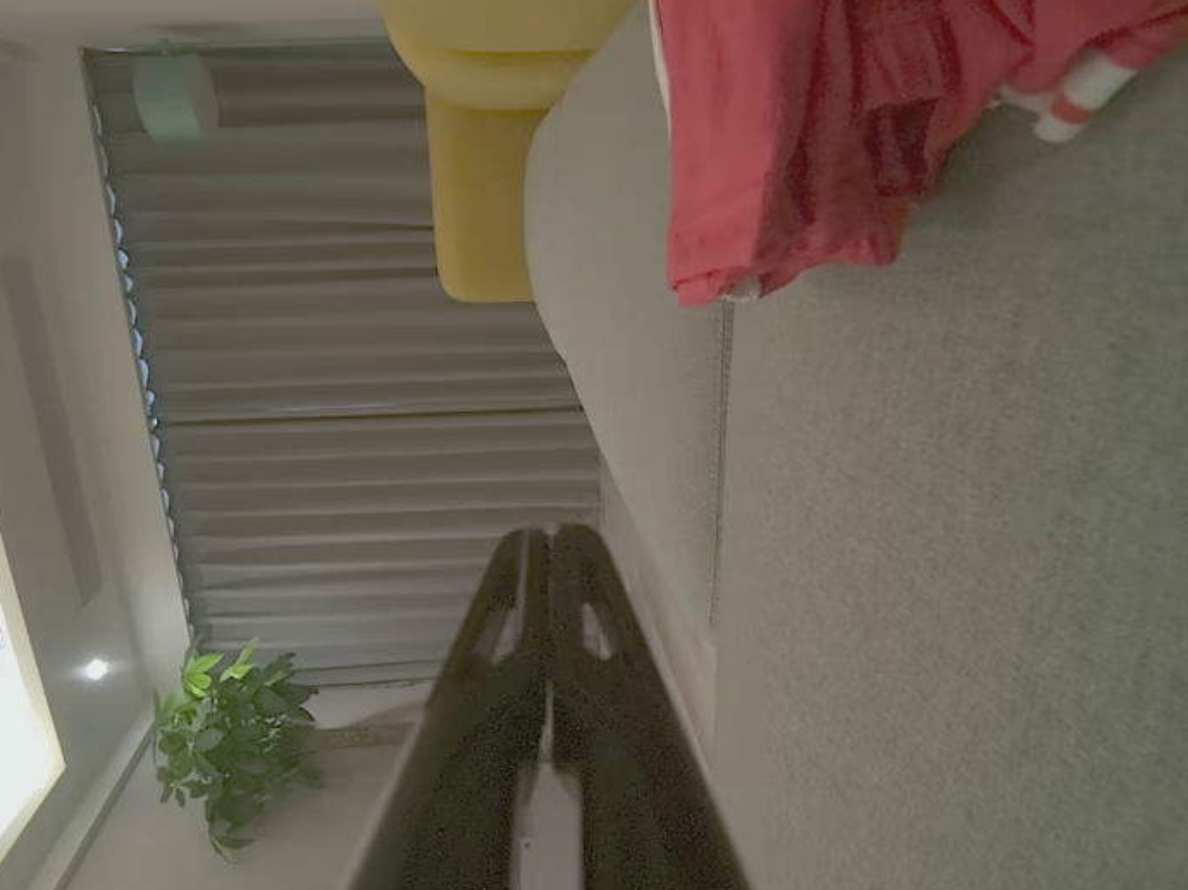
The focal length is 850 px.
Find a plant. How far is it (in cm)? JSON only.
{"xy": [231, 729], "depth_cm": 340.5}
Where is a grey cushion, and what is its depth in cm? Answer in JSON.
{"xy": [644, 345], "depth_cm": 70.6}
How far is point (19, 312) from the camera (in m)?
3.384
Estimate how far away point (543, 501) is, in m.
4.075
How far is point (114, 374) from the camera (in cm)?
373.4
